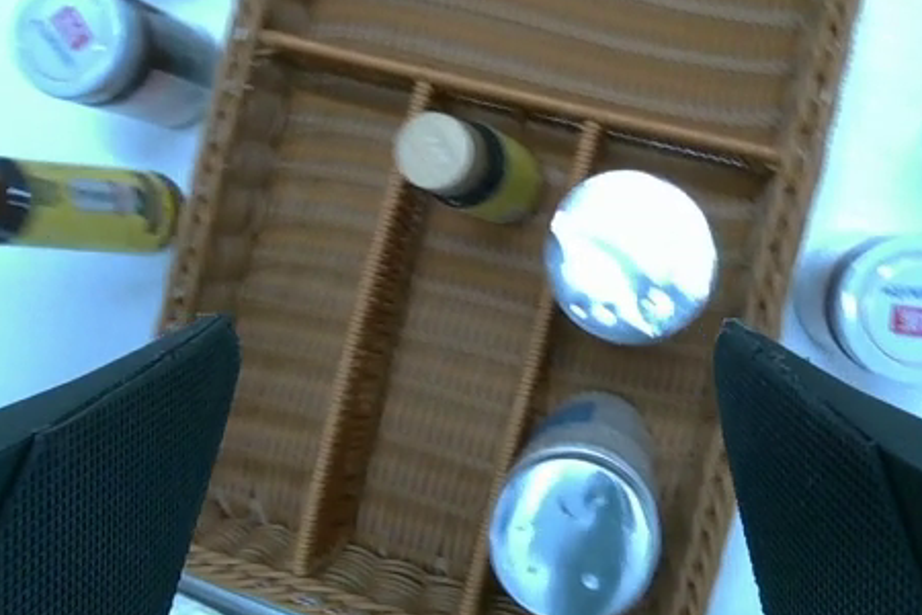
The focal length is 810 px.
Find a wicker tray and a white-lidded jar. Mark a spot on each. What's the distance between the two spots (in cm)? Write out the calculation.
Wicker tray: at (636, 1), depth ~ 42.2 cm
White-lidded jar: at (93, 46), depth ~ 37.7 cm
Difference in the image plane ~ 26.6 cm
Depth difference = 42.2 - 37.7 = 4.5 cm
Distance = sqrt(difference in the image plane**2 + depth difference**2) = sqrt(26.6**2 + 4.5**2) = 27.0 cm
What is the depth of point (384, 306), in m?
0.42
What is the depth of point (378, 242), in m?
0.39
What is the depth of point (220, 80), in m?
0.40
